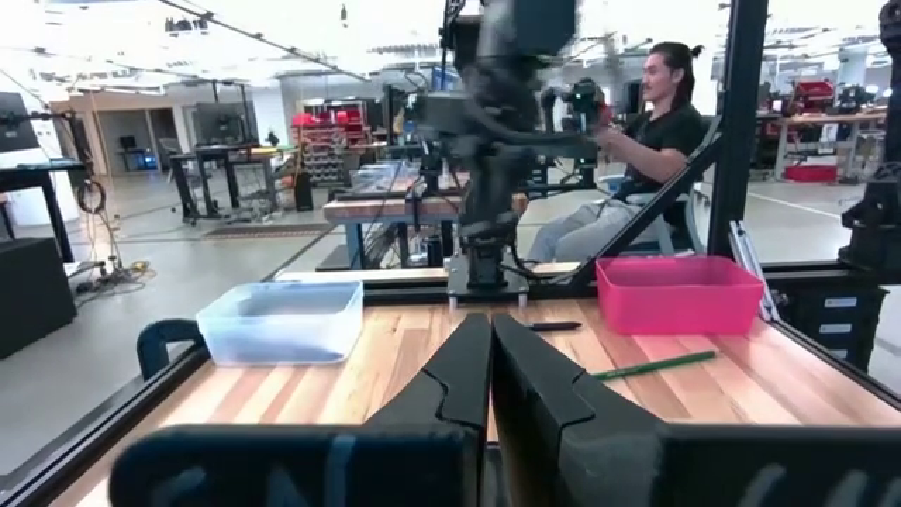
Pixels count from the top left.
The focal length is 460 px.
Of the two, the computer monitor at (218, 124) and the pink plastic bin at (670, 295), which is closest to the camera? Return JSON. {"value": "pink plastic bin"}
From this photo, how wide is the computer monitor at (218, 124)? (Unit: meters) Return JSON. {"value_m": 0.421}
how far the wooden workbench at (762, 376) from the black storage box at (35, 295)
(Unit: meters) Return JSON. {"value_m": 3.701}
